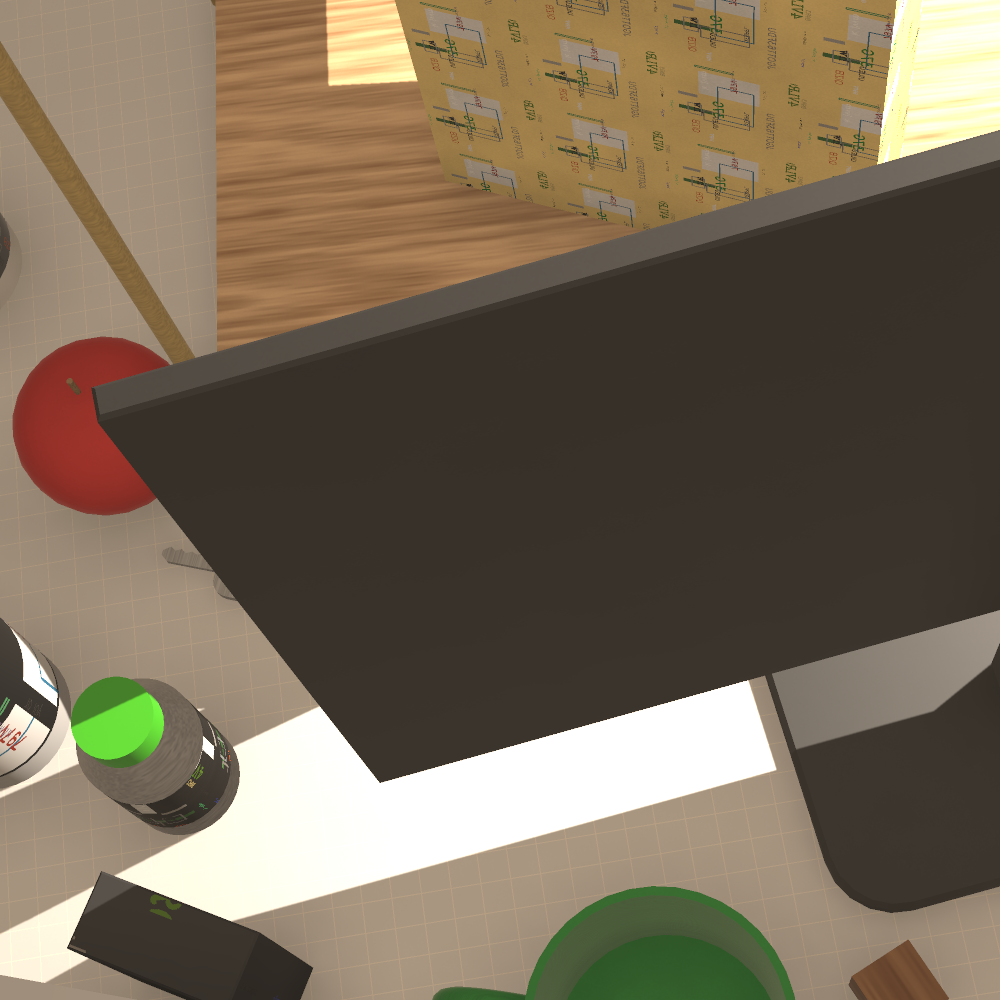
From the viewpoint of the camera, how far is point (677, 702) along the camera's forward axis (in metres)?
0.750

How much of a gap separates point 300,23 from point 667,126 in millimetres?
225

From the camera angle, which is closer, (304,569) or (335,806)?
(304,569)

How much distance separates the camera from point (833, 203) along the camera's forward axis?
14.94 inches

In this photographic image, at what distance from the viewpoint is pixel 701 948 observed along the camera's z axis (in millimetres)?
711

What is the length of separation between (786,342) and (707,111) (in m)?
0.305

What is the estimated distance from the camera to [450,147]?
0.807 meters

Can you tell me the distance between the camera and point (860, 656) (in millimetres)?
737

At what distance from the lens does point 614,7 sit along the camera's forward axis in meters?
0.672

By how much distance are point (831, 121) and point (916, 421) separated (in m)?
0.231

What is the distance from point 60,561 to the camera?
804 millimetres

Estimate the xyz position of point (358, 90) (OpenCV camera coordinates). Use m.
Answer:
(-0.063, -0.183, 0.860)

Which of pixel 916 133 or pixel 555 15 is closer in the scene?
pixel 555 15

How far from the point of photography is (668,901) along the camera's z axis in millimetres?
645

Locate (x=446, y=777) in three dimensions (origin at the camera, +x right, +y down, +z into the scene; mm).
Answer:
(-21, 108, 750)

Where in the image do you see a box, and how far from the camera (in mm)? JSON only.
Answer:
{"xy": [183, 947], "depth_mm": 649}

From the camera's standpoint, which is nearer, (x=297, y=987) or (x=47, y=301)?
(x=297, y=987)

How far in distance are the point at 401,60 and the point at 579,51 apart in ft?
0.582
